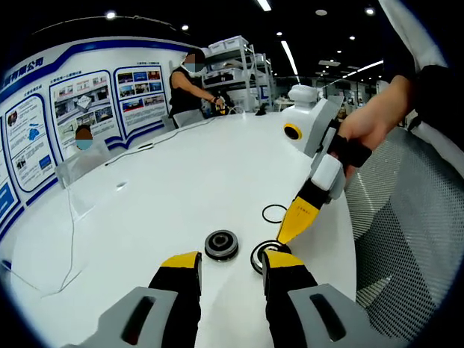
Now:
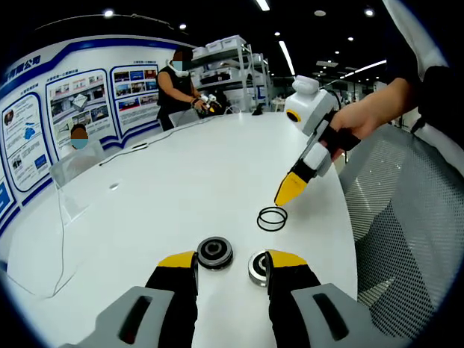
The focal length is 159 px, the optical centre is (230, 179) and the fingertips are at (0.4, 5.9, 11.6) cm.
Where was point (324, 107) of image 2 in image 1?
[328, 114]
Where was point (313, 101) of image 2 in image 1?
[314, 109]
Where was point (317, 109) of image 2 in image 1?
[319, 118]
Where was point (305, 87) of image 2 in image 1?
[305, 95]
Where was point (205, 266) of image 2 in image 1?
[212, 257]
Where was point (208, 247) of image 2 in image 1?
[215, 239]
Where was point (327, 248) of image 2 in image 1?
[327, 244]
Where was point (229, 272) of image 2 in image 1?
[235, 263]
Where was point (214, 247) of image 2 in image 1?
[220, 239]
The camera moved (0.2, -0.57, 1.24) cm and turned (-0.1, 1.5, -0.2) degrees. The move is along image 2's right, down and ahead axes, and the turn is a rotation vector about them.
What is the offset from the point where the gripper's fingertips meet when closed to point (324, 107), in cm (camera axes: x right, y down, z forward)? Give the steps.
Match in image 1: (328, 114)
Lens distortion: too large to triangulate
Estimated depth ≈ 18.0 cm
Right of the camera ≈ 13.3 cm
Down from the camera ≈ -10.1 cm
Offset = (right, down, depth) - fingertips = (13.3, -10.1, 18.0) - (0.4, 5.9, 11.6) = (12.9, -16.0, 6.4) cm
Is that point where the fingertips would close? no
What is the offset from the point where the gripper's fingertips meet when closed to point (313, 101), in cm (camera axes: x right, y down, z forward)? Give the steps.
Match in image 1: (314, 109)
Lens distortion: too large to triangulate
Estimated depth ≈ 18.3 cm
Right of the camera ≈ 11.7 cm
Down from the camera ≈ -11.1 cm
Offset = (right, down, depth) - fingertips = (11.7, -11.1, 18.3) - (0.4, 5.9, 11.6) = (11.3, -17.0, 6.7) cm
Is that point where the fingertips would close? no
